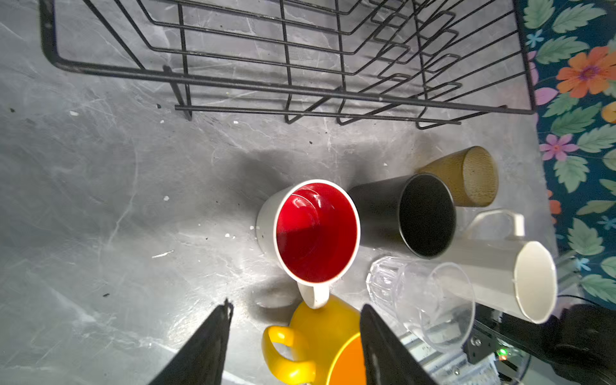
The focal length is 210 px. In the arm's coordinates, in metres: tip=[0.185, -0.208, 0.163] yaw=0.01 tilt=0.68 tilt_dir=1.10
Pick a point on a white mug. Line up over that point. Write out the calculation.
White mug: pixel (508, 266)
Where the gripper would land: (243, 262)
Gap right in the picture ≈ 0.271 m
Gap up in the picture ≈ -0.005 m
Picture right, in the arm's axes = (cos(yaw), sin(yaw)) = (cos(0.01), sin(0.01)) = (1.000, 0.010)
Picture up, in the arm's axes = (-sin(yaw), cos(yaw)) = (-0.010, 1.000)
Move = gap right × picture right + gap up × picture up = 0.271 × (1.000, 0.010) + (-0.005) × (-0.010, 1.000) = (0.271, -0.002) m
Goal = tip + move = (0.185, -0.208) + (0.271, -0.002) = (0.456, -0.210) m
Length of the move = √(0.271² + (-0.002)²) = 0.271 m
Lined up before the move (within 0.02 m)? 0.271 ≥ 0.02, so no
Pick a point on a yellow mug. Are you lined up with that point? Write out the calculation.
Yellow mug: pixel (321, 338)
Where the gripper would land: (243, 262)
Gap right in the picture ≈ 0.058 m
Gap up in the picture ≈ -0.054 m
Picture right, in the arm's axes = (cos(yaw), sin(yaw)) = (cos(0.01), sin(0.01)) = (1.000, 0.010)
Picture up, in the arm's axes = (-sin(yaw), cos(yaw)) = (-0.010, 1.000)
Move = gap right × picture right + gap up × picture up = 0.058 × (1.000, 0.010) + (-0.054) × (-0.010, 1.000) = (0.059, -0.053) m
Goal = tip + move = (0.185, -0.208) + (0.059, -0.053) = (0.244, -0.261) m
Length of the move = √(0.059² + (-0.053)²) = 0.079 m
Lined up (within 0.02 m)? 0.079 ≥ 0.02, so no
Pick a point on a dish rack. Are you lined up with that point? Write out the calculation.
Dish rack: pixel (334, 48)
Where the gripper would land: (243, 262)
Gap right in the picture ≈ 0.116 m
Gap up in the picture ≈ 0.267 m
Picture right, in the arm's axes = (cos(yaw), sin(yaw)) = (cos(0.01), sin(0.01)) = (1.000, 0.010)
Picture up, in the arm's axes = (-sin(yaw), cos(yaw)) = (-0.010, 1.000)
Move = gap right × picture right + gap up × picture up = 0.116 × (1.000, 0.010) + 0.267 × (-0.010, 1.000) = (0.113, 0.268) m
Goal = tip + move = (0.185, -0.208) + (0.113, 0.268) = (0.298, 0.060) m
Length of the move = √(0.113² + 0.268²) = 0.291 m
Lined up (within 0.02 m)? 0.291 ≥ 0.02, so no
